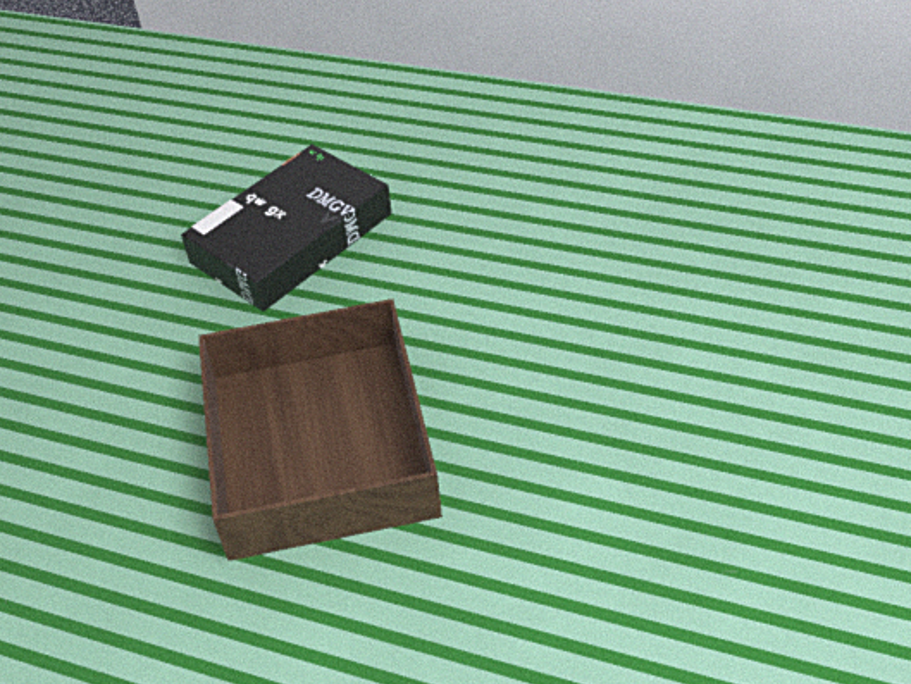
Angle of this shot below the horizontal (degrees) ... 47 degrees
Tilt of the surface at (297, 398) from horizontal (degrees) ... 0 degrees
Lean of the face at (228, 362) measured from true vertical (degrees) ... 0 degrees
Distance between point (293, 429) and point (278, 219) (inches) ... 5.4 inches
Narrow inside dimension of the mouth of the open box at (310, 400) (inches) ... 3.7 inches
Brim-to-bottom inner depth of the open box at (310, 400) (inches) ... 1.2 inches
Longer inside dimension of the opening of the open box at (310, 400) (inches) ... 4.3 inches
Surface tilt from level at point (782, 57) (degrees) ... 90 degrees
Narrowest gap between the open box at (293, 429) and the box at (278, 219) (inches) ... 1.6 inches
